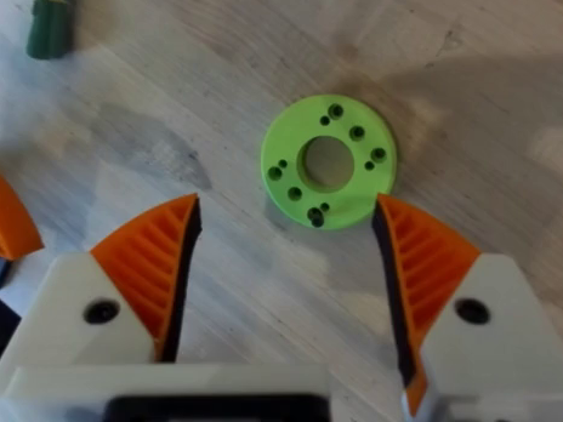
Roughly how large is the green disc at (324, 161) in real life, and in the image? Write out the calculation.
Physical size ≈ 8.7 cm
Edges: (261, 161), (396, 161)
Size in the image = 396 - 261 = 135 px
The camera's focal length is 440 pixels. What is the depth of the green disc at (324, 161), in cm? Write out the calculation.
Distance = focal length · physical size / size in the image = 440 · 8.7 / 135 = 28.4 cm
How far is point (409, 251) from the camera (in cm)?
14.3
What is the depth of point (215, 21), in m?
0.30
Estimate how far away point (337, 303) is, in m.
0.33
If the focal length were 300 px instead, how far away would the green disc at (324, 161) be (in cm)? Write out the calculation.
Distance = focal length · physical size / size in the image = 300 · 8.7 / 135 = 19.3 cm
